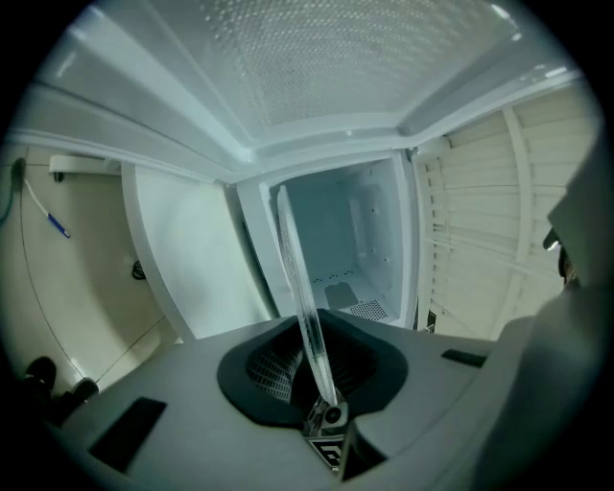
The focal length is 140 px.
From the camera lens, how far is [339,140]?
114mm

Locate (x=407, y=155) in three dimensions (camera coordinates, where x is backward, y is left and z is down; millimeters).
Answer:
(-156, -132, -119)

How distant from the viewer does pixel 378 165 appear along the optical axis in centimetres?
19.3

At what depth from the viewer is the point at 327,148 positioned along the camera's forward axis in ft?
0.401

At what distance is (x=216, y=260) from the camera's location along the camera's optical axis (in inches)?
5.11

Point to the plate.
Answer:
(298, 278)

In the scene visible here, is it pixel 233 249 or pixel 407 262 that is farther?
pixel 407 262

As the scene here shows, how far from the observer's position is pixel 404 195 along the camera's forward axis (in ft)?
0.568

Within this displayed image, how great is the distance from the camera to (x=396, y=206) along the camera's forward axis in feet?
0.615

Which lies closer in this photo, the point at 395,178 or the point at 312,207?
the point at 395,178

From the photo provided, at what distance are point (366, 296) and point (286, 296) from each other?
214mm

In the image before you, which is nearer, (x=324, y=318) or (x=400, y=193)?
(x=324, y=318)

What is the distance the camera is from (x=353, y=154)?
153 millimetres

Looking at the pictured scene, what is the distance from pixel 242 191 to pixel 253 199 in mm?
17

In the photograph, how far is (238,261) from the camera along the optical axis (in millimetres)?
170

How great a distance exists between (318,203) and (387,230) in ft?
0.701

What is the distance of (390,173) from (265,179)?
16.6 cm

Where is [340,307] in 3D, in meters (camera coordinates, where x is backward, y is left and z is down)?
(-0.317, -0.071, 0.149)
